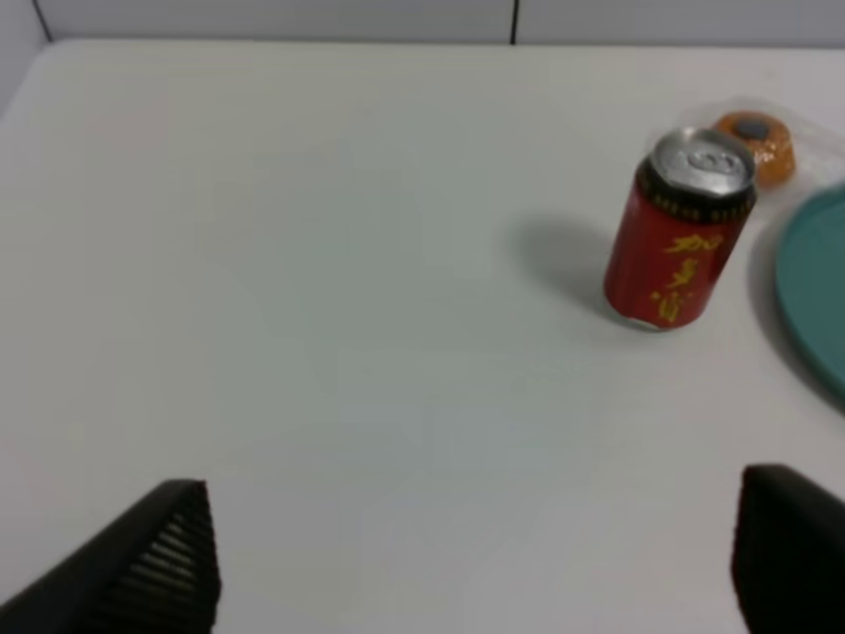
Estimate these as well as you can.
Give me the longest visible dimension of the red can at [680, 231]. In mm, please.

Approximately 120 mm.

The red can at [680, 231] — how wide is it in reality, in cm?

Maybe 6.2 cm.

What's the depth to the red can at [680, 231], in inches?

I'd say 16.8 in.

